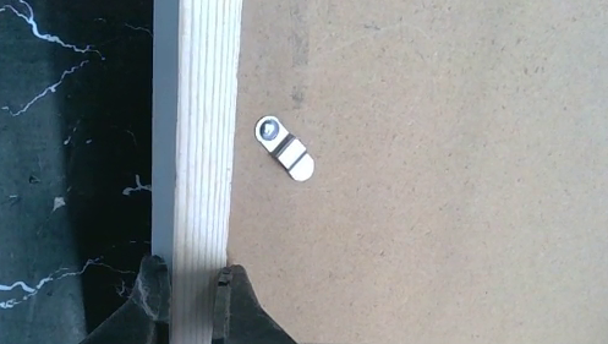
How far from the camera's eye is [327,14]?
0.180 meters

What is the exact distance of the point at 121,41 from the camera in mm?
215

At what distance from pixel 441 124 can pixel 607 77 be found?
83 mm

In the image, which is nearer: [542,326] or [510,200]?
[510,200]

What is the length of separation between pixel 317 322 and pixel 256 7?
0.120 metres

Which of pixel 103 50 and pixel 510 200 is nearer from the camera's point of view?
pixel 103 50

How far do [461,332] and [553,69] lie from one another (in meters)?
0.118

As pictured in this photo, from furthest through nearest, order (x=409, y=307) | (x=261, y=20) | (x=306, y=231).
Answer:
(x=409, y=307) > (x=306, y=231) > (x=261, y=20)

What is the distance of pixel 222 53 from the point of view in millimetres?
126

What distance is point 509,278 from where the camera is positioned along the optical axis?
251mm

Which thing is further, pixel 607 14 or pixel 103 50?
pixel 607 14

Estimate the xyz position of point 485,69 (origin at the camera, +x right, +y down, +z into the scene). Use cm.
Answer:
(6.7, -3.8, 21.3)

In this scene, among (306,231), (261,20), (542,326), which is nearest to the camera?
(261,20)

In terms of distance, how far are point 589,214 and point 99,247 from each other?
221mm

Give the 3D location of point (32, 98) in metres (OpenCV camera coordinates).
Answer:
(-0.107, -0.029, 0.199)

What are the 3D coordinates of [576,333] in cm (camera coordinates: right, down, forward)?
(13.7, 8.3, 28.4)

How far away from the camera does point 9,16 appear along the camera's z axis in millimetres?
194

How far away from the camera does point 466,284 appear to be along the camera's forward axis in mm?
240

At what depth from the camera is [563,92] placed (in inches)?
9.21

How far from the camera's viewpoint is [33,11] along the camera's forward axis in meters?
0.198

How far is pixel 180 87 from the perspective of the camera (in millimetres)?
123

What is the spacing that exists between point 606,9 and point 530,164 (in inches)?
2.60

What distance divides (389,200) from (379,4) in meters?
0.071
